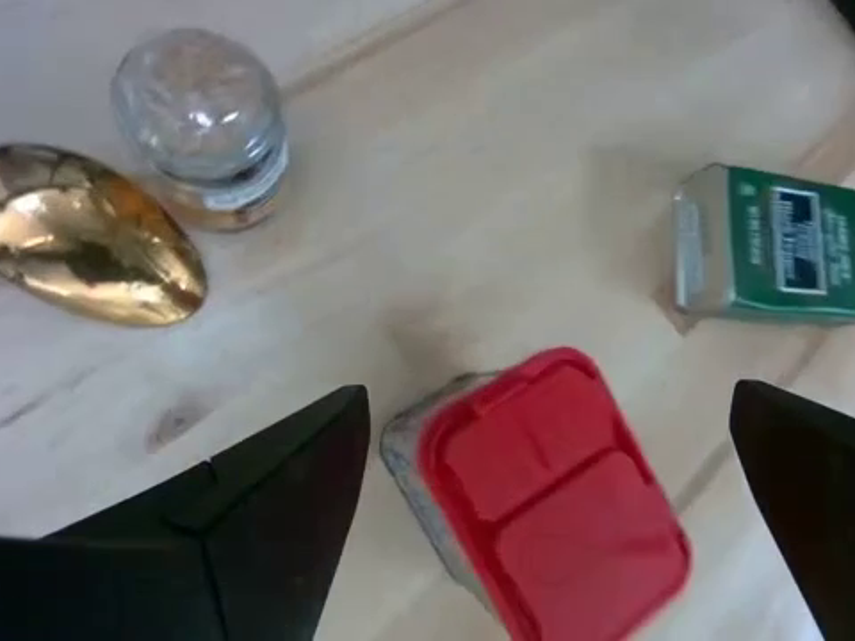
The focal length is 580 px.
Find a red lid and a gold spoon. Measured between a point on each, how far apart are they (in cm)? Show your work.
Red lid: pixel (538, 478), depth ≈ 12.7 cm
Gold spoon: pixel (63, 225), depth ≈ 16.3 cm
Difference across the image ≈ 14.6 cm
Depth difference = 16.3 - 12.7 = 3.6 cm
Total distance = √(difference across the image² + depth difference²) = √(14.6² + 3.6²) = 15.0 cm
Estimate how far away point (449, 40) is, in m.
0.230
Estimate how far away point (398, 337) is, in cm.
20.3
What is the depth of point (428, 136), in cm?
22.0
